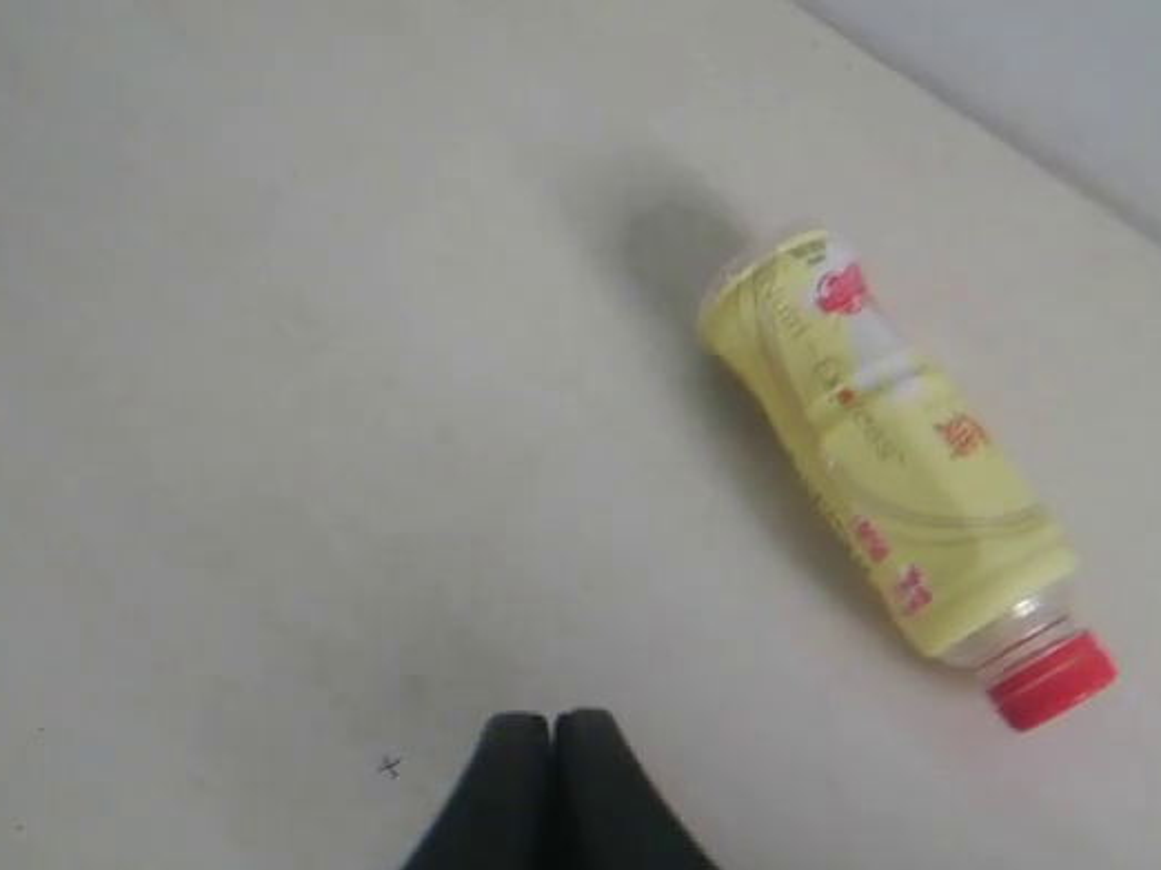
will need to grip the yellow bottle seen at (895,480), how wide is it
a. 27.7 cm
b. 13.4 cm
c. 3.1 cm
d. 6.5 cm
d
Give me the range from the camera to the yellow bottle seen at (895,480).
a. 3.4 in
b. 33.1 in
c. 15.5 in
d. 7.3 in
c
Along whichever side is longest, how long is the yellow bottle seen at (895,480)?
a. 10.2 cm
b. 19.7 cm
b
